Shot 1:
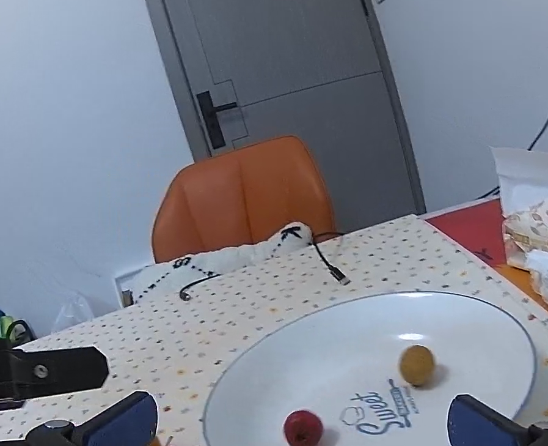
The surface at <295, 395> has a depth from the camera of 12.2 inches.
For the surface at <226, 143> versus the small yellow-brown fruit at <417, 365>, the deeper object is the surface at <226, 143>.
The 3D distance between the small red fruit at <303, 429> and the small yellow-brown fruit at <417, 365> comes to 3.3 inches.
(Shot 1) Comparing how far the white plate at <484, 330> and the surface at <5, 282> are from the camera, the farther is the surface at <5, 282>.
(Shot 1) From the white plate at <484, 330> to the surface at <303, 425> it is 5.3 inches.
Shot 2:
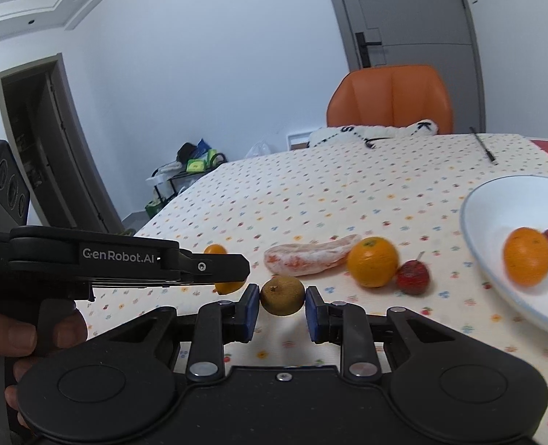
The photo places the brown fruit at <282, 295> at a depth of 5.0 inches.
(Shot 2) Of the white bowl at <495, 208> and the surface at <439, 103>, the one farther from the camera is the surface at <439, 103>.
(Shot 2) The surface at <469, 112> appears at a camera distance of 52.1 inches.
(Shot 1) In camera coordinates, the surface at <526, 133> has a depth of 40.9 inches.
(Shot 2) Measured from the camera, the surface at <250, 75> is 65.3 inches away.
